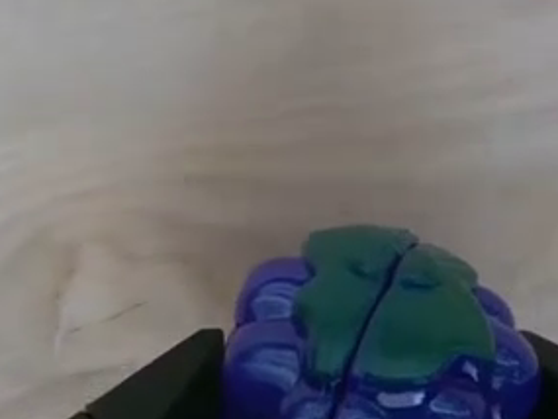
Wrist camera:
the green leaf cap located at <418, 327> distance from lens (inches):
3
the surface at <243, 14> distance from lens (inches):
4
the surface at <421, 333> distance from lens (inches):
3
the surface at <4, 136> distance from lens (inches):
4
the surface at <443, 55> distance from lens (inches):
4
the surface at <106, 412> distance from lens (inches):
3
